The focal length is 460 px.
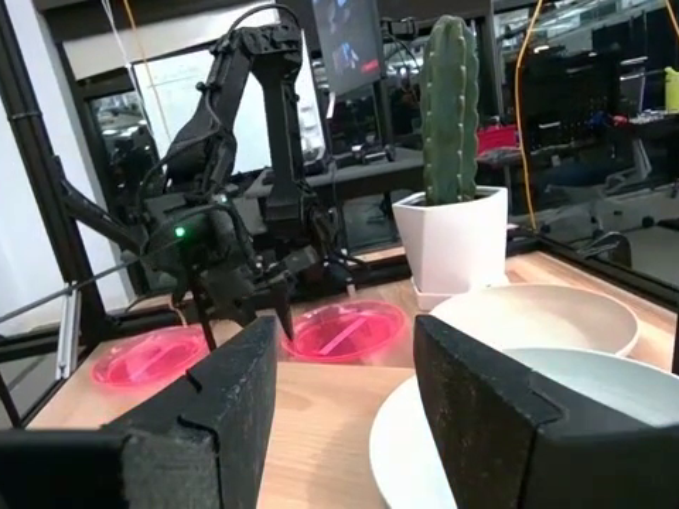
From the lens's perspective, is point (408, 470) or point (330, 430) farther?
point (330, 430)

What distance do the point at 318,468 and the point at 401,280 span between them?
0.468 metres

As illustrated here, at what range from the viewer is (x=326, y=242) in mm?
725

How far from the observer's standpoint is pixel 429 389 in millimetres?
97

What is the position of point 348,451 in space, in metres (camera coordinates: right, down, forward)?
(0.006, 0.135, 0.314)

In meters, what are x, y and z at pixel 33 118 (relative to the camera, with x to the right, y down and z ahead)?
(-0.439, -0.196, 0.621)

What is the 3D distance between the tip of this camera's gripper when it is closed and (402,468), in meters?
0.180

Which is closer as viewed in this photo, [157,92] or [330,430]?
[330,430]

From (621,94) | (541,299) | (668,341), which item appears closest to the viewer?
(668,341)

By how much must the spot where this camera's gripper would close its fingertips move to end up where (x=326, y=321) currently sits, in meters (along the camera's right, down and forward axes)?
(-0.022, 0.075, 0.529)

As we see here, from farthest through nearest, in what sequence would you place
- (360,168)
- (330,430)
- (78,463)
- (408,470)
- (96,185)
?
(96,185), (360,168), (330,430), (408,470), (78,463)

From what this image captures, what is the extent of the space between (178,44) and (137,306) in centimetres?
270.1

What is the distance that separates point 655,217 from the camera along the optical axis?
342.8cm

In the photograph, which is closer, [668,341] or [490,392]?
[490,392]

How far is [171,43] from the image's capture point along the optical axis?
2942mm

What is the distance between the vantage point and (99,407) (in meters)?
0.513

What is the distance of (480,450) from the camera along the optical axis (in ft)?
0.253

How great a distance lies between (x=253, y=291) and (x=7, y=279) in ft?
9.367

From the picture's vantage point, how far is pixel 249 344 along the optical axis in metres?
0.086

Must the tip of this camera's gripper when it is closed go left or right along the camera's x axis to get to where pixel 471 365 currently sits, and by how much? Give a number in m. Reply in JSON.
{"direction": "right", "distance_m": 0.020}

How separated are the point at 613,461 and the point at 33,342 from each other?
0.844 meters

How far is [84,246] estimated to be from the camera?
699mm

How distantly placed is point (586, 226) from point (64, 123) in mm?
3762

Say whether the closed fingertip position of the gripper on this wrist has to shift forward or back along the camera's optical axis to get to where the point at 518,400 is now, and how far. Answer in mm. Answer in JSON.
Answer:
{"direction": "back", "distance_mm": 42}

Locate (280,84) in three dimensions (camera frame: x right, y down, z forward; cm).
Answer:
(-8.6, -24.8, 66.2)

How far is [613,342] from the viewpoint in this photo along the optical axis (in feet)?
1.484

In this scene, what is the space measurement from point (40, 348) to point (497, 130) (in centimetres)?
253.6
